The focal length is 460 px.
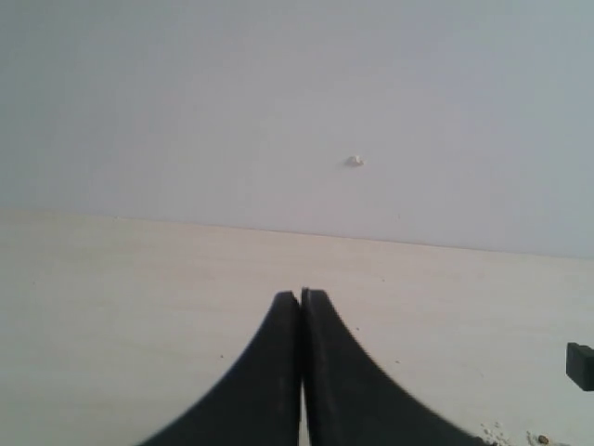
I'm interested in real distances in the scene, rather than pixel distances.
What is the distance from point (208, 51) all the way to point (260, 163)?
164 millimetres

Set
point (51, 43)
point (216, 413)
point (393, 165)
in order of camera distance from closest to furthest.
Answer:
point (216, 413) < point (51, 43) < point (393, 165)

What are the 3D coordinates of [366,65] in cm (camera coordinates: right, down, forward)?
(9.3, -17.9, 60.1)

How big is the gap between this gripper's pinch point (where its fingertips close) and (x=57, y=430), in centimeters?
31.7

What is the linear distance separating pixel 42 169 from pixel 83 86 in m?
0.14

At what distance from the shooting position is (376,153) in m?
0.66

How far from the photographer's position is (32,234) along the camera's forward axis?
0.60 m

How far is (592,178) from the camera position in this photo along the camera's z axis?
70.2 cm

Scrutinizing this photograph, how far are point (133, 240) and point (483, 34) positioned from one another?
0.53 metres

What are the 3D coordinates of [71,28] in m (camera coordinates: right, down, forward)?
(-0.270, -0.209, 0.556)

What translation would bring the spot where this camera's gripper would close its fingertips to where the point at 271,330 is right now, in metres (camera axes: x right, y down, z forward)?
(-0.007, -0.006, -0.026)

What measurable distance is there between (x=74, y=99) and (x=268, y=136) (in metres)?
0.25

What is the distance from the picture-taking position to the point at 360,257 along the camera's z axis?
0.66 metres

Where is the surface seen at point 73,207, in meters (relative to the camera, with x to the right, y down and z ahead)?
(-0.317, 0.008, 0.660)

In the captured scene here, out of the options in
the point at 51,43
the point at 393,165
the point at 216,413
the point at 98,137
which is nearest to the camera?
the point at 216,413

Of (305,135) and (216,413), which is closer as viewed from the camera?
(216,413)

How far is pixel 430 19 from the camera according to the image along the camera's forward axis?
0.58 metres

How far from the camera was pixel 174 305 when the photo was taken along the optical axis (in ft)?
1.64

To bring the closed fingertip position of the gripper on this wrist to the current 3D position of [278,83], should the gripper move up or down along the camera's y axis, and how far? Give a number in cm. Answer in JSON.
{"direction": "up", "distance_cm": 18.9}

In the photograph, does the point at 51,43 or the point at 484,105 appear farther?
the point at 484,105

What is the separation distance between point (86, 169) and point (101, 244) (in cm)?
11.3

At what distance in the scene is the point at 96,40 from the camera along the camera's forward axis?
1.849 feet

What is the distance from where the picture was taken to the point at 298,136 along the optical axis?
25.08 inches

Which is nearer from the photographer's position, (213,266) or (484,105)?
(213,266)

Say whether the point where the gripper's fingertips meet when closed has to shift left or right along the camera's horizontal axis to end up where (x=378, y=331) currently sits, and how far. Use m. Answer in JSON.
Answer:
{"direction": "right", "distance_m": 0.090}

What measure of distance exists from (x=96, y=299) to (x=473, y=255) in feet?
1.78

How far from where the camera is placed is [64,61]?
572 millimetres
